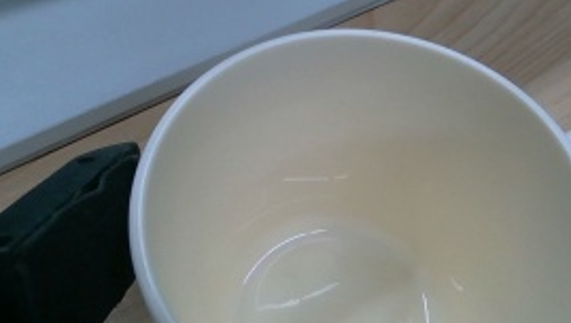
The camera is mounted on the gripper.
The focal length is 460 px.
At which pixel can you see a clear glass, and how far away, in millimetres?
not visible

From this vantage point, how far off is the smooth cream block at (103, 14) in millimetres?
not in the image

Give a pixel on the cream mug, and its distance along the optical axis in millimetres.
(370, 219), 132 millimetres

